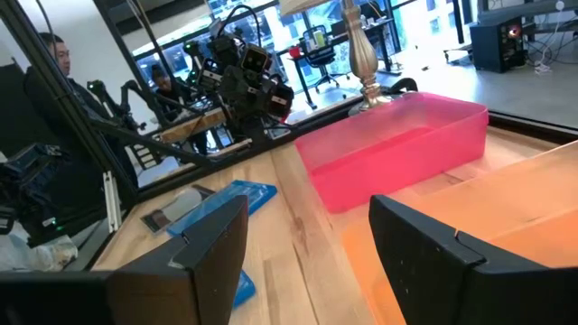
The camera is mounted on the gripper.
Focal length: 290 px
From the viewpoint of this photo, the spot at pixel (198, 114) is 179.3 centimeters away.
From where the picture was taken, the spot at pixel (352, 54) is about 58.9 centimeters away.
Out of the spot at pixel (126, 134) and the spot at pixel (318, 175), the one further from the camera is the spot at pixel (126, 134).
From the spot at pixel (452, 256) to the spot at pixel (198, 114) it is 185.5 centimeters.
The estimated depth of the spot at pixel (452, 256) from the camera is 6.3 centimeters.
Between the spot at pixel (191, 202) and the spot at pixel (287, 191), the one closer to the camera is the spot at pixel (287, 191).
